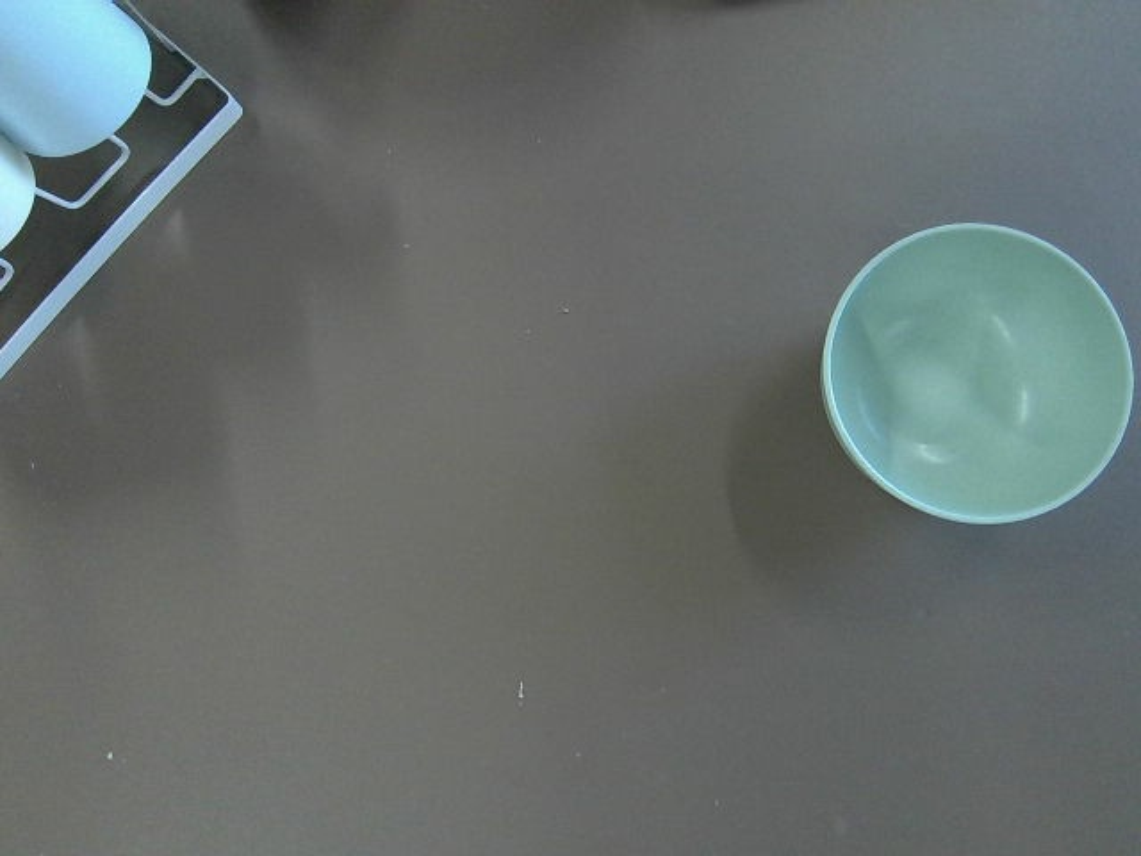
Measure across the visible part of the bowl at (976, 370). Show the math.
Actual span ≈ 13.4 cm
Edge pixels: (912, 505), (1044, 240)
Span in the image = sqrt((1044 - 912)^2 + (505 - 240)^2) = 296 px
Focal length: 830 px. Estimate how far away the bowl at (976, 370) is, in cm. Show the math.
Distance from the camera = focal length * actual span / span in the image = 830 * 13.4 / 296 = 37.6 cm
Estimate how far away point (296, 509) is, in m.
0.426
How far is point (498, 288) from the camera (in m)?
0.434
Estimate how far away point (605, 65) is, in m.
0.444
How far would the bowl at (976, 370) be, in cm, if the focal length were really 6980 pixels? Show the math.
Distance from the camera = focal length * actual span / span in the image = 6980 * 13.4 / 296 = 316.0 cm
